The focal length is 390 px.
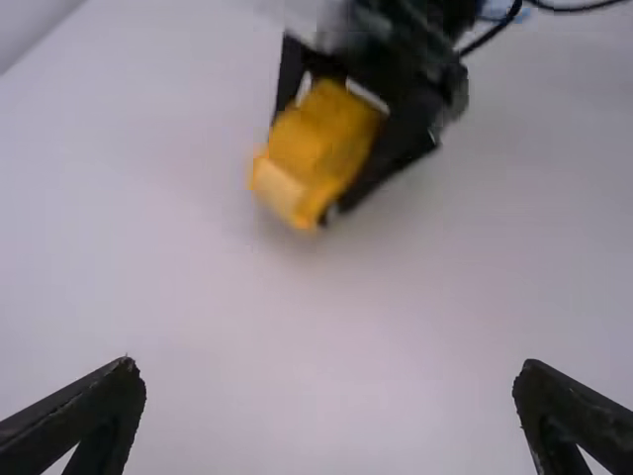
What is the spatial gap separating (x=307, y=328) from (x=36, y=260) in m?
0.20

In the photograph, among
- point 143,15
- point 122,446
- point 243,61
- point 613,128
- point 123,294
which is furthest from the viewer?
point 143,15

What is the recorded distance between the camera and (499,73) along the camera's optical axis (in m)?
0.37

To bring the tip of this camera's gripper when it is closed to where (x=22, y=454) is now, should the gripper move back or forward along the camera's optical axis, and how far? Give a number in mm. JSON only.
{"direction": "back", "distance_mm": 36}

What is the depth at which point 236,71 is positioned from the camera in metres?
0.38

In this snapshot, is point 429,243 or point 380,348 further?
point 429,243

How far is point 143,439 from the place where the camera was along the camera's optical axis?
0.21 m

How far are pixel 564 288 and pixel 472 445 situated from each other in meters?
0.12

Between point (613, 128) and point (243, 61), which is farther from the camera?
point (243, 61)

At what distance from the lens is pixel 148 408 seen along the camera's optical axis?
8.56 inches

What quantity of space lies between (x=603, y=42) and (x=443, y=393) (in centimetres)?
40.8

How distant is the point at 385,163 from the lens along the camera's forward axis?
0.21 metres

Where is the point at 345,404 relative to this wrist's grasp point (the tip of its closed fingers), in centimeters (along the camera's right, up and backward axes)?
(1.1, -5.7, -12.2)

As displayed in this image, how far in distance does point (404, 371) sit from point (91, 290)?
210 millimetres

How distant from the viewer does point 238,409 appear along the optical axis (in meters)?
0.22

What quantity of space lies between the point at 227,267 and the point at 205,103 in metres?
0.18

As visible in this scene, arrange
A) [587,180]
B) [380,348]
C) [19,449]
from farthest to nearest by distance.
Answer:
[587,180], [380,348], [19,449]

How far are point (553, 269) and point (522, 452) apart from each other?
12.0 cm

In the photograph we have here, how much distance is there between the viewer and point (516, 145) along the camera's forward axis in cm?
32.1

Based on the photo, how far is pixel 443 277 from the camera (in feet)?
0.85

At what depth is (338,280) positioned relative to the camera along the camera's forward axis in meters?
0.26

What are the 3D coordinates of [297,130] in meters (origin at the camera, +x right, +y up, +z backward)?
(-0.016, 0.062, -0.215)

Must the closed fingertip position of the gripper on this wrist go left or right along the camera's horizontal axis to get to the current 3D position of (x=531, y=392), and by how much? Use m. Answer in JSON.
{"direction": "right", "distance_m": 0.047}

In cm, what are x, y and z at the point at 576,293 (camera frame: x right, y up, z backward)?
(16.4, -3.4, -25.1)

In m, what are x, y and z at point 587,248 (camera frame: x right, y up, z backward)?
(0.184, -0.005, -0.268)

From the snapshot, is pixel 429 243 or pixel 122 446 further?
pixel 429 243

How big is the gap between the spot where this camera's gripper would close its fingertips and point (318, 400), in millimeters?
135
